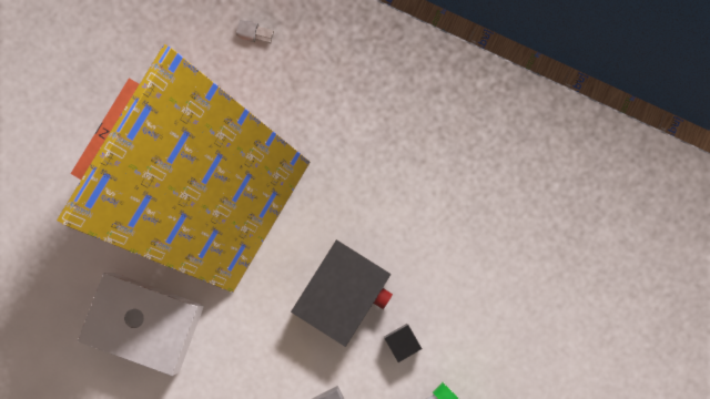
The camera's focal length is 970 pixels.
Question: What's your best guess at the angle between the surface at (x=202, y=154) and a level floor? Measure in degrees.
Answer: About 68 deg

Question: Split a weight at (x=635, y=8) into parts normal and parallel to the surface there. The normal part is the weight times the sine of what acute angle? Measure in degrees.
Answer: About 0 deg

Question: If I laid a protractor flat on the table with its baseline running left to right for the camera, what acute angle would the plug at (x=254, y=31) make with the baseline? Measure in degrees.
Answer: About 15 deg

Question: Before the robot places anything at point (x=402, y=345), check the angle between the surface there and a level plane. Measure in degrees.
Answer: About 0 deg

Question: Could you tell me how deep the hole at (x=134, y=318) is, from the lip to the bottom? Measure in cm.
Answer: About 1.0 centimetres

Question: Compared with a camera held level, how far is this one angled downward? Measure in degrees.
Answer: About 85 deg

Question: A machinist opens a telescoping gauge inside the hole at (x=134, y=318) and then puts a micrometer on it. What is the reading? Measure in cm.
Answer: About 1.7 centimetres

